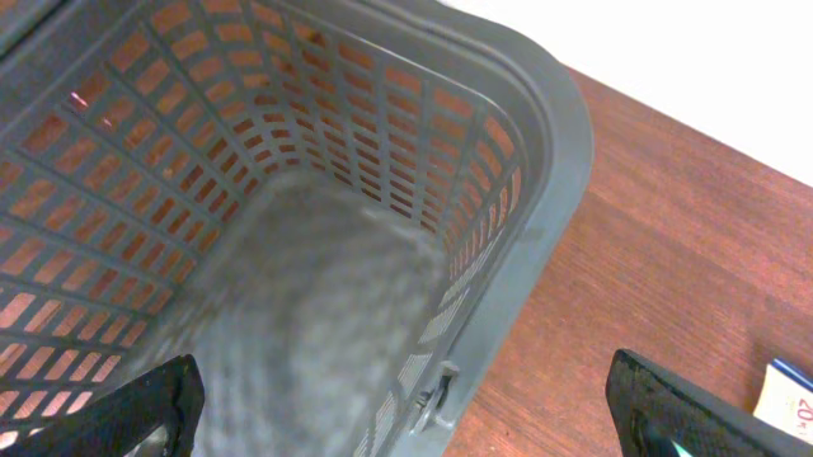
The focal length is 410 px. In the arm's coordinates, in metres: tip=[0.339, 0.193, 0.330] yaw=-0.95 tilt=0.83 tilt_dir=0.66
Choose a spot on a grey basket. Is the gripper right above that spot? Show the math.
Grey basket: at (558, 151)
Where the gripper would land: (411, 381)
Offset right in the image ≈ 0.064 m
Offset up in the image ≈ 0.096 m
Image right, in the arm's axes = (cos(yaw), sin(yaw)) = (cos(-0.95), sin(-0.95)) = (0.582, -0.813)
Image up, in the arm's axes = (-sin(yaw), cos(yaw)) = (0.813, 0.582)
Move = offset right × image right + offset up × image up = 0.064 × (0.582, -0.813) + 0.096 × (0.813, 0.582) = (0.115, 0.004) m
New position = tip + move = (0.339, 0.193) + (0.115, 0.004) = (0.454, 0.197) m
Length of the move = √(0.115² + 0.004²) = 0.115 m
Lined up (within 0.02 m)? 0.115 ≥ 0.02, so no
